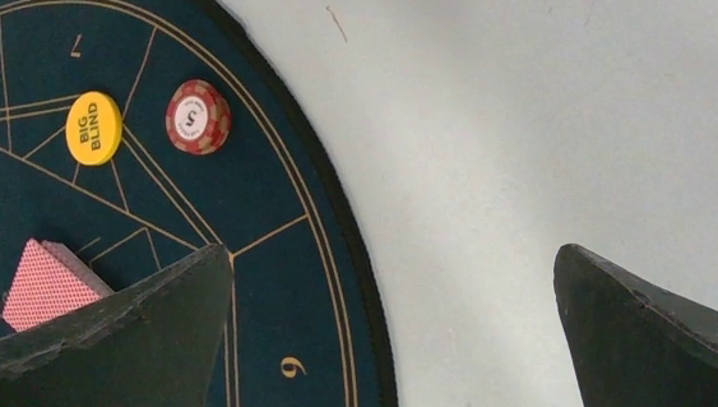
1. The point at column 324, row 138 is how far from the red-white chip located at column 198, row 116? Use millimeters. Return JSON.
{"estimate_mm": 80}
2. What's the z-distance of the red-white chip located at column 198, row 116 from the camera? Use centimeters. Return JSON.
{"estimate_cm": 33.0}
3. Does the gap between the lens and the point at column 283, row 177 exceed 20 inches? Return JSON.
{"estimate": false}
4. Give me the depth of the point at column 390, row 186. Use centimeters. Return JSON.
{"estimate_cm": 29.2}
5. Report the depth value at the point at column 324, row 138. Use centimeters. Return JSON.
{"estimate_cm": 31.0}
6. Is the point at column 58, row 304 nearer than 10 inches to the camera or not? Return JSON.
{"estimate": false}
